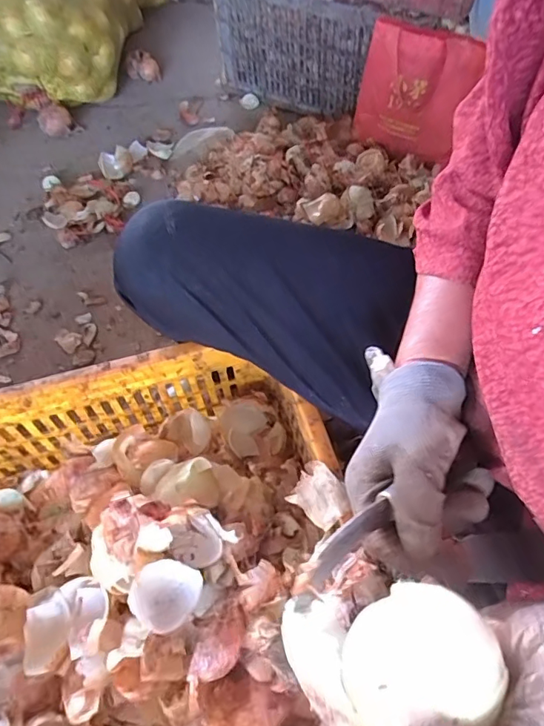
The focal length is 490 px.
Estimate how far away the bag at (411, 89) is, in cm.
96.7
